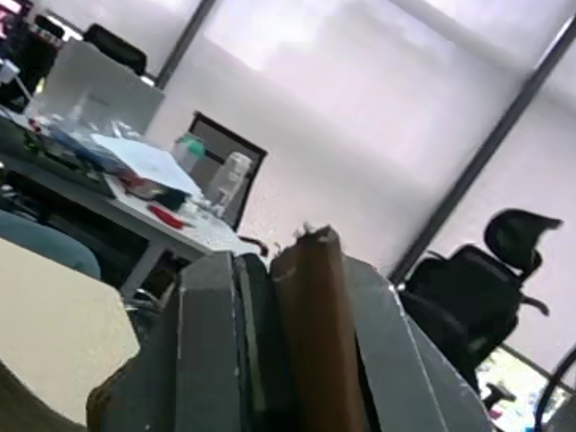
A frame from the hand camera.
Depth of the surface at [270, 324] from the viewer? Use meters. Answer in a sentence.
Seen from the camera, the surface at [270, 324] lies at a depth of 0.071m.
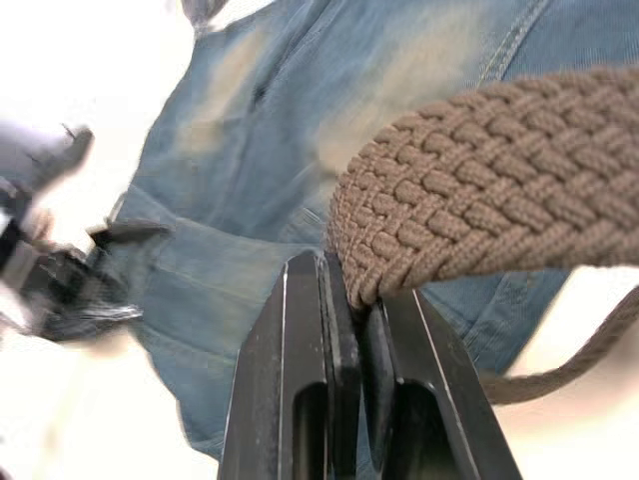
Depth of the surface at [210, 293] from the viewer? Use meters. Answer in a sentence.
Seen from the camera, the surface at [210, 293] lies at a depth of 0.297m.
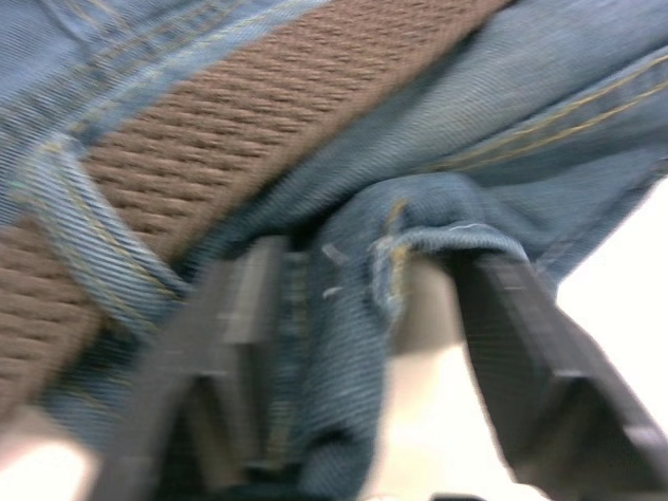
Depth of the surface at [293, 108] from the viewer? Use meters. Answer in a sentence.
Seen from the camera, the surface at [293, 108] lies at a depth of 0.093m.
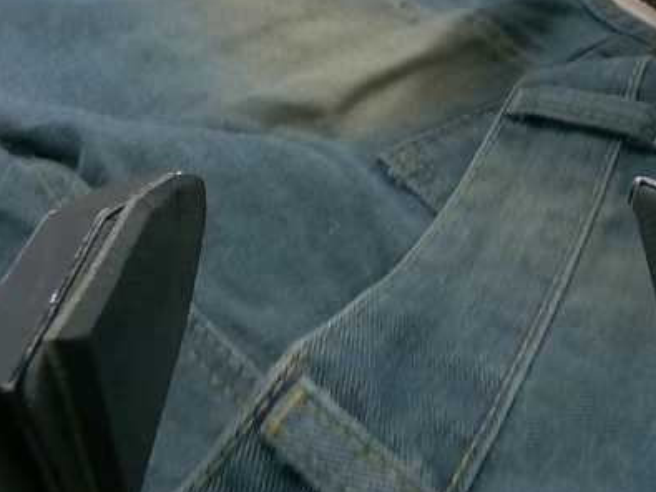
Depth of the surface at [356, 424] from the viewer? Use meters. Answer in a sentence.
Seen from the camera, the surface at [356, 424] lies at a depth of 0.150m.
